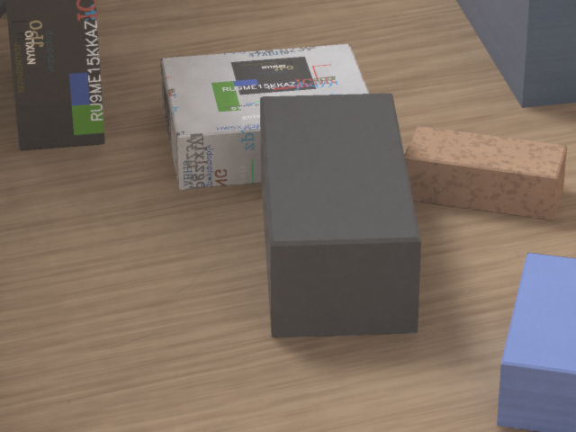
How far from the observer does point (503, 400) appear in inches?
25.90

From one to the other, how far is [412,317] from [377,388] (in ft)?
0.119

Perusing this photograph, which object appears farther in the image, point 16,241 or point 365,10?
point 365,10

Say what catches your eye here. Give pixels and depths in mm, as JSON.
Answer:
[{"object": "box", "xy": [486, 172], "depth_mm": 774}]

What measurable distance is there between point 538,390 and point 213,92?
0.233m

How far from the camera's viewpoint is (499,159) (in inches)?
30.63

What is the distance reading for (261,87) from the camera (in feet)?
2.693

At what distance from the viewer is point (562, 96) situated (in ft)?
2.821

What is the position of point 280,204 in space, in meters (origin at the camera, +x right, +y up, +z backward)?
(-0.003, 0.004, -0.709)

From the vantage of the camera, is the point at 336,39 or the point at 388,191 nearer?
the point at 388,191

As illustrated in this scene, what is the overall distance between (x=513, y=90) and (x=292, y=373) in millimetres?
235

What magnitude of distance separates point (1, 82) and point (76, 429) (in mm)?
264

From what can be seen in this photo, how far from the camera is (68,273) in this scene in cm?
74.8

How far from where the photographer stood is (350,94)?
2.560 ft

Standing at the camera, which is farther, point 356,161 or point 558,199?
point 558,199

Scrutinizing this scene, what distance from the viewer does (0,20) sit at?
93.7 centimetres

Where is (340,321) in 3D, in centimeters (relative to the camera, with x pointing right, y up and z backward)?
(2.0, -3.9, -70.6)

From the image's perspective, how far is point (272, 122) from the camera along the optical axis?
29.96 inches
